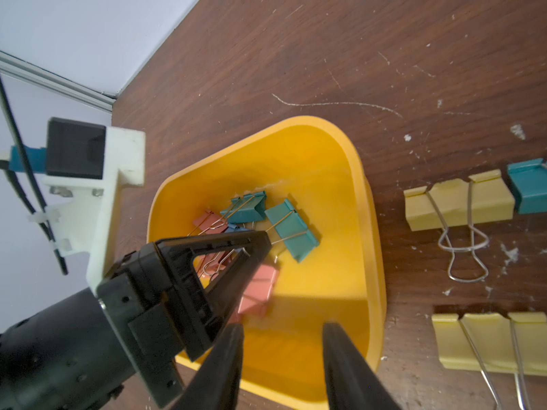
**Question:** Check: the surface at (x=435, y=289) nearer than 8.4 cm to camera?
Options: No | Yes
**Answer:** No

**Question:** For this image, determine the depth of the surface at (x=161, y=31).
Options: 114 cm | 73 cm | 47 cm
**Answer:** 47 cm

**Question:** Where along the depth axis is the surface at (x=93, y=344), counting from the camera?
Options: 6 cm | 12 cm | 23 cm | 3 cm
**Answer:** 12 cm

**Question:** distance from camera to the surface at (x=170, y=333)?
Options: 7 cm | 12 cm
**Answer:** 12 cm

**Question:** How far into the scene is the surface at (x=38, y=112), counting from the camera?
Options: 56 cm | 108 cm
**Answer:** 56 cm

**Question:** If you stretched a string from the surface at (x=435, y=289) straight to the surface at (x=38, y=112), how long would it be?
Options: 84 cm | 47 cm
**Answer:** 84 cm

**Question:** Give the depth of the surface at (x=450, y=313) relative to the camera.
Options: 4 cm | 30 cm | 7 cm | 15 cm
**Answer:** 15 cm

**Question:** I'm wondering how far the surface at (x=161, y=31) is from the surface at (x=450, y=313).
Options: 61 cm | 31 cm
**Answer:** 61 cm

